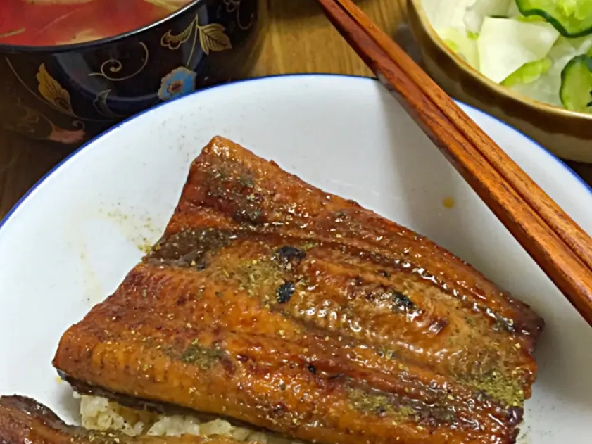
Please determine how far apart the spot at pixel [162, 79] and the grilled eel fillet at [313, 324] are.
1: 60 millimetres
2: 107 millimetres

2: 107 millimetres

how far is the spot at pixel [278, 44] from the spot at pixel [553, 380] in real life
1: 130 millimetres
2: 87 millimetres
3: 194 millimetres
4: 58 millimetres

3: 194 millimetres

So how far away from us is the grilled eel fillet at [313, 324] in this picture?
1: 148 millimetres
2: 308 millimetres
3: 71 millimetres
4: 34 millimetres

2: 308 millimetres

Which lies at the greater depth: the spot at pixel [278, 44] or the spot at pixel [553, 380]?
1: the spot at pixel [553, 380]
2: the spot at pixel [278, 44]

2: the spot at pixel [278, 44]

